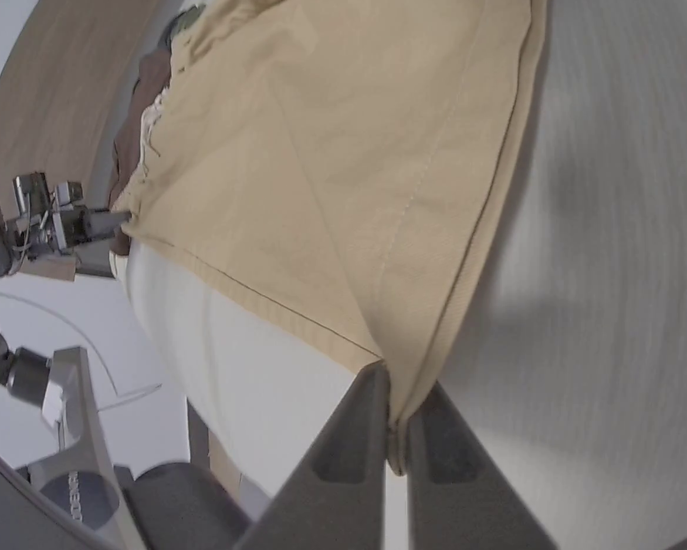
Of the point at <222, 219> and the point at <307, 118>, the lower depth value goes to the point at <307, 118>.
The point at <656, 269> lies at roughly 5.5 centimetres from the camera.
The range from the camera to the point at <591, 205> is 6.6 centimetres.
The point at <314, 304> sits 13.9 centimetres from the camera.
